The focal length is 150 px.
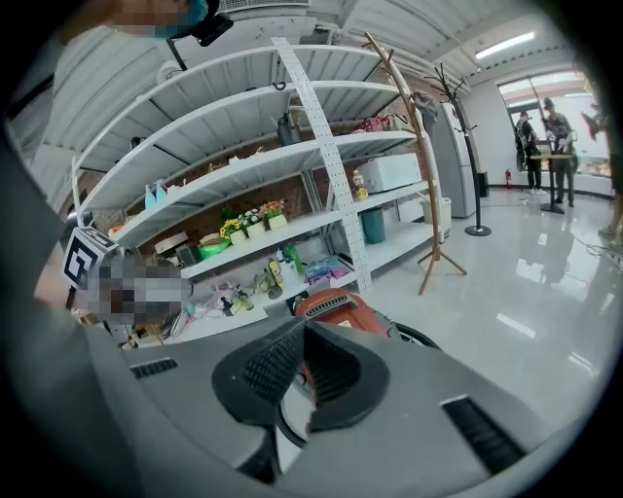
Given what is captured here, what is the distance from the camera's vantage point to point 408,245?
1.03 metres

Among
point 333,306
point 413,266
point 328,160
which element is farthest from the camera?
point 413,266

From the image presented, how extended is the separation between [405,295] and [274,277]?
947 mm

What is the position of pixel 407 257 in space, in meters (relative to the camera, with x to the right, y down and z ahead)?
(0.899, 0.085, 1.189)

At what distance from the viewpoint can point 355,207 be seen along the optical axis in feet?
2.76

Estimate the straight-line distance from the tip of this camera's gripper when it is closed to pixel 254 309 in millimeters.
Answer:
937

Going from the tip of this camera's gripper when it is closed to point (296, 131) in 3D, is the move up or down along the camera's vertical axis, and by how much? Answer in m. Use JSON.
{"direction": "up", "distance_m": 0.705}

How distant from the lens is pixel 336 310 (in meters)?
0.36

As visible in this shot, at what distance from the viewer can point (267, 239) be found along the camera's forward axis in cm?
76.8

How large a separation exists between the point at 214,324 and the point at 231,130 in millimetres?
1405

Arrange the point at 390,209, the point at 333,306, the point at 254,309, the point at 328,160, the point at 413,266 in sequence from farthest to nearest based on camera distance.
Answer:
the point at 390,209 → the point at 413,266 → the point at 254,309 → the point at 328,160 → the point at 333,306

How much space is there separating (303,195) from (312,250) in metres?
0.57

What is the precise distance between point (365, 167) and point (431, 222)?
2.874 ft

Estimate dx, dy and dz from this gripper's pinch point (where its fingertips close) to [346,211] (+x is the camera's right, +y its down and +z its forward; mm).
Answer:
(226, -267, 724)

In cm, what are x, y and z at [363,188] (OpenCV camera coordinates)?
(37.0, -40.5, 91.6)

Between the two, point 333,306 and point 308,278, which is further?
point 308,278

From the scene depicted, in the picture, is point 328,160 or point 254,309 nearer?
point 328,160

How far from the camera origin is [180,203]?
78.5 centimetres

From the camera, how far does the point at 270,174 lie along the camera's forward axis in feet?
3.46

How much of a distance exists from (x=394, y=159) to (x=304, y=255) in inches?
46.05

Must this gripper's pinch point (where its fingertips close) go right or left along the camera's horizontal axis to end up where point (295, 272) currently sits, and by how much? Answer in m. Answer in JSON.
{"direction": "left", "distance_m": 0.092}

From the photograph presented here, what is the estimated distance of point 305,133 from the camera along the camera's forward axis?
1.21 meters

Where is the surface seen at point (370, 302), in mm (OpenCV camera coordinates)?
(398, 356, 874)

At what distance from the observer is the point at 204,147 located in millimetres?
882

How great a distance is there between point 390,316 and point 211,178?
1.21 metres

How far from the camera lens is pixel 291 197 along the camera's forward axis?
4.493 ft

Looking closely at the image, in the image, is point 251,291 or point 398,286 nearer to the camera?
point 398,286
